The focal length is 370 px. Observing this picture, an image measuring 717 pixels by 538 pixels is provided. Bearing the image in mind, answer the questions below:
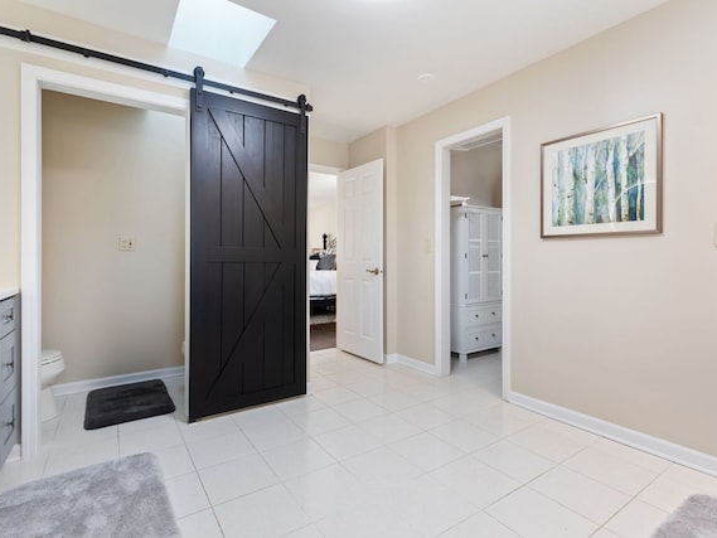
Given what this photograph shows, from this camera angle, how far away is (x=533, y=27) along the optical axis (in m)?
2.28

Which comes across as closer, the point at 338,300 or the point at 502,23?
the point at 502,23

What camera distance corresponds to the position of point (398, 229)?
13.1ft

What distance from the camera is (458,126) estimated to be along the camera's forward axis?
3.30m

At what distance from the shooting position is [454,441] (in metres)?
2.25

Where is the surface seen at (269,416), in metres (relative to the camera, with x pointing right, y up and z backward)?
(-0.64, -1.05, -2.58)

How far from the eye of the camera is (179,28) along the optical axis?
2.35 meters

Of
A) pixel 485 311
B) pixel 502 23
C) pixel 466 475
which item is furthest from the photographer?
pixel 485 311

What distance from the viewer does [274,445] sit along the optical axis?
217cm

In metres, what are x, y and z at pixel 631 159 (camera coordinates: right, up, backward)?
(1.61, 0.65, -2.22)

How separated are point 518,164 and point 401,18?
4.43 feet

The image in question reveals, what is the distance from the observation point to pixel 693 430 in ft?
6.62

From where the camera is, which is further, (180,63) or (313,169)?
(313,169)

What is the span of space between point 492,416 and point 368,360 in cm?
162

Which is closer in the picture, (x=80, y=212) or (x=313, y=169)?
(x=80, y=212)

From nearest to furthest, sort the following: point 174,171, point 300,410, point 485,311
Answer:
1. point 300,410
2. point 174,171
3. point 485,311

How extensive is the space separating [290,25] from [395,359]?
10.3ft

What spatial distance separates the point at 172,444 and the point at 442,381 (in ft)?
7.45

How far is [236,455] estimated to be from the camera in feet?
6.70

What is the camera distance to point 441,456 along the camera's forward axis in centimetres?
207

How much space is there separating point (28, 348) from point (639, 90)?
12.4 feet

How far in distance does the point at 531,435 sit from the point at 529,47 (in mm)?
2547

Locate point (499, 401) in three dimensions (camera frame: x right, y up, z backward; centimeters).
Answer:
(111, -104, -292)
